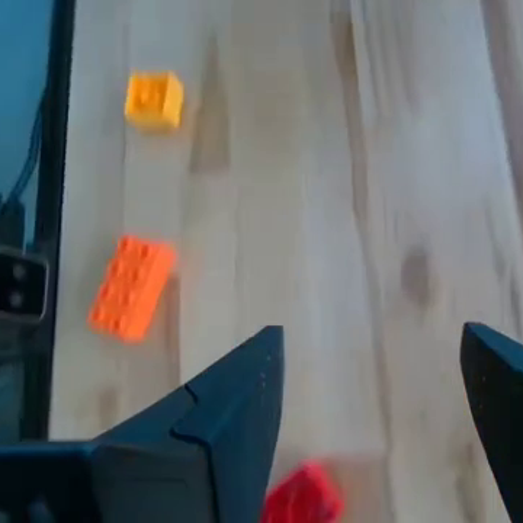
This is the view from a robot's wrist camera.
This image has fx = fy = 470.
### Please say distance from gripper finger tip until the orange block seen at column 141, row 263.
A: 23.0 cm B: 14.3 cm
A

### From the jaws, how far left or right is the red block seen at column 302, row 500?
A: 2.6 cm to the right B: 2.6 cm to the left
B

### I need the approach-axis distance from the fingertips to the red block seen at column 302, row 500.
A: 9.4 cm B: 4.6 cm
A

